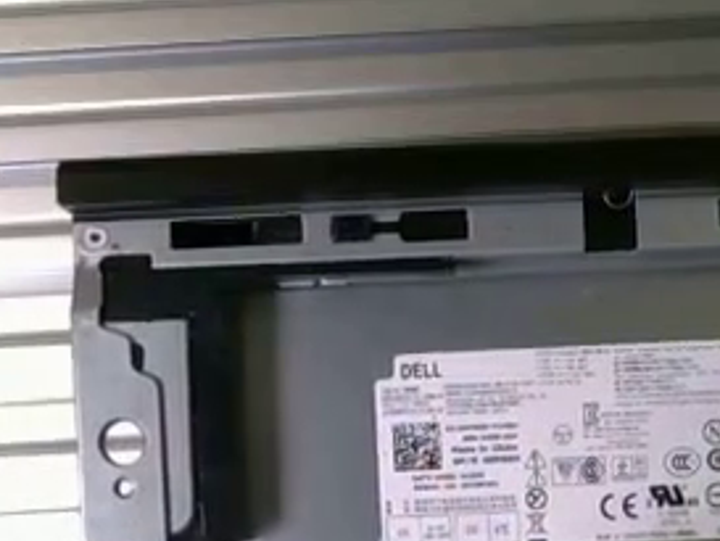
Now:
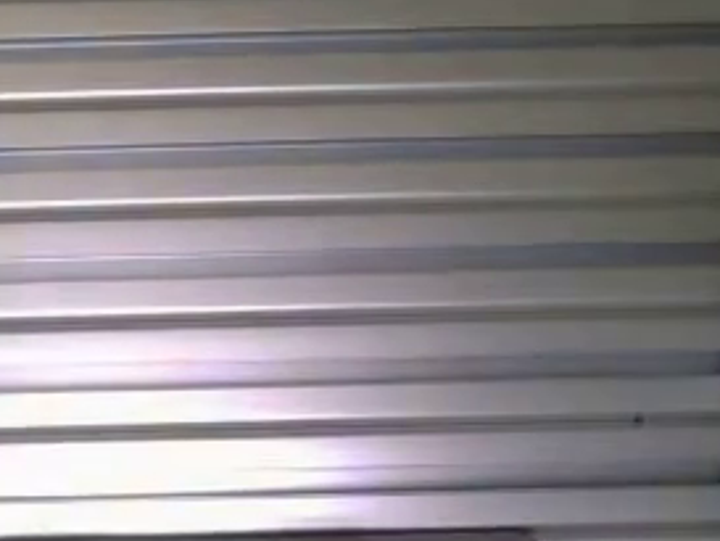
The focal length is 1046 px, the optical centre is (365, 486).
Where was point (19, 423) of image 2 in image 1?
out of view
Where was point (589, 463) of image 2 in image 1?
[43, 489]
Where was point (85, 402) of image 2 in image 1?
out of view
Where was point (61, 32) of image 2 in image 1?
out of view
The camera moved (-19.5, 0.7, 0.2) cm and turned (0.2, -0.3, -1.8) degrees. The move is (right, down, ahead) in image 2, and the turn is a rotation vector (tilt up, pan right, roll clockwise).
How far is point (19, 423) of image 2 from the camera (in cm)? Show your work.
In image 1: out of view, so can't triangulate
Estimated depth: about 37.8 cm
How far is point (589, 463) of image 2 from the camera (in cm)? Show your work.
In image 1: (43, 489)
Lens distortion: small
With the camera's turn undone = (43, 489) rotated by (-0.2, 0.3, 1.8) degrees = (49, 483)
Shift in x = 49 - 589 = -540 px
Pixels from centre = 49 - 365 = -316 px
Depth = (focal length * move right - pixels from centre * move ahead) / shift = (1046 * (-19.5) - (-316) * 0.2) / (-540) = (-20397 - (-63.2)) / (-540) = -20333.8 / (-540) = 37.7 cm
